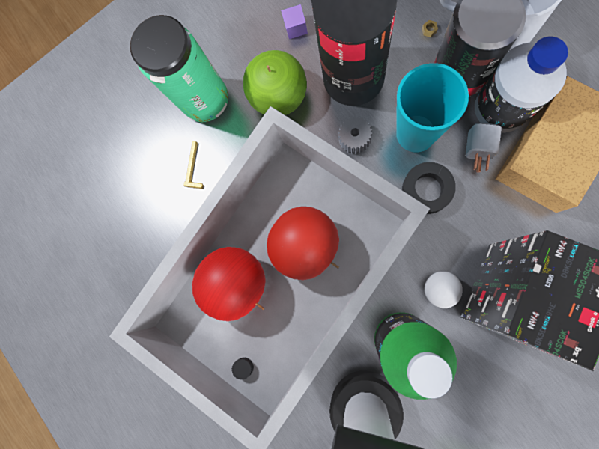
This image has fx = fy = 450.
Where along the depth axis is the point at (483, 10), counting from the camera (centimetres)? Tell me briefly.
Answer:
It's roughly 42.2 cm from the lens.
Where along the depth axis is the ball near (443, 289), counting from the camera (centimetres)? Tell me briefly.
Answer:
It's roughly 47.6 cm from the lens.
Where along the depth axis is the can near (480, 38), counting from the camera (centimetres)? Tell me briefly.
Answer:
It's roughly 41.9 cm from the lens.
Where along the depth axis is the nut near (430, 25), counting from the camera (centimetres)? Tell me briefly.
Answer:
It's roughly 54.9 cm from the lens.
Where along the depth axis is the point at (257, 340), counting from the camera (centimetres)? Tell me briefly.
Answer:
It's roughly 52.9 cm from the lens.
